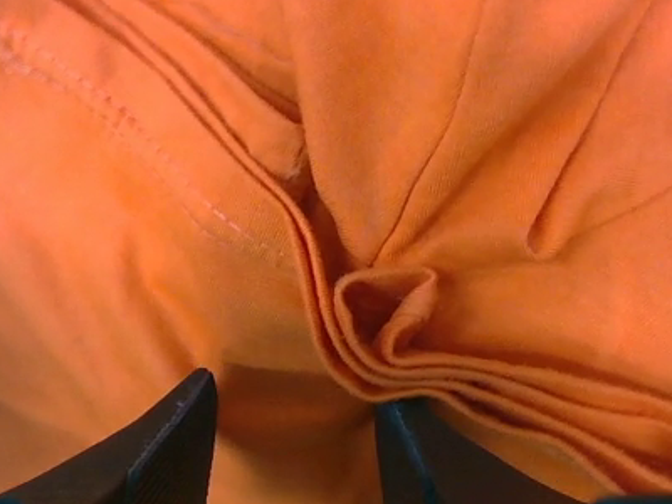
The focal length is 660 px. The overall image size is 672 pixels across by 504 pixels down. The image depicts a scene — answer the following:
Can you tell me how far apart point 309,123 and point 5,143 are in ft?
0.265

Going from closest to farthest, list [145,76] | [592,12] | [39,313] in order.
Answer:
[592,12] → [145,76] → [39,313]

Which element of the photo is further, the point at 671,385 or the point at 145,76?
the point at 145,76

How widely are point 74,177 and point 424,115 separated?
0.084m

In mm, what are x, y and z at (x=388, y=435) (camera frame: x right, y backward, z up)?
(10, -123, -35)

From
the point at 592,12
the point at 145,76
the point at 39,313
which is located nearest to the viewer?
the point at 592,12

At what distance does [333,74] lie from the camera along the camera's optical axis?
130 millimetres

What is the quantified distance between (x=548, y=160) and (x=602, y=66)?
0.060 feet

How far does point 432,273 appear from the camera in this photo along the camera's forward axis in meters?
0.131

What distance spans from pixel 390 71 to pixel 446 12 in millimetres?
14

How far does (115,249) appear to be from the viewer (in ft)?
0.509

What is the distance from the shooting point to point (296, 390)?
14.9cm

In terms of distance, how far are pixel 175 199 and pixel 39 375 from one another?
67mm

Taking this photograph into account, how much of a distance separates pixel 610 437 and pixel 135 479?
86 millimetres

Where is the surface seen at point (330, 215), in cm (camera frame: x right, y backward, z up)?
(-0.1, -13.8, 0.7)

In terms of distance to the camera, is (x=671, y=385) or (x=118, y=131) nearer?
(x=671, y=385)

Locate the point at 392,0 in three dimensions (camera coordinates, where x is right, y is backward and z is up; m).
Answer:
(0.011, -0.128, 0.047)

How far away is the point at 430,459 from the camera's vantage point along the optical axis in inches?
3.62

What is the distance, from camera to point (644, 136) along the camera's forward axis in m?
0.118

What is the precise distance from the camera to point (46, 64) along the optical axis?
0.151m

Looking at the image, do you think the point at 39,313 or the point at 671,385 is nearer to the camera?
the point at 671,385

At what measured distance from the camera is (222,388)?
0.496 ft

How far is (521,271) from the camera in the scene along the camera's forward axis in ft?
0.423
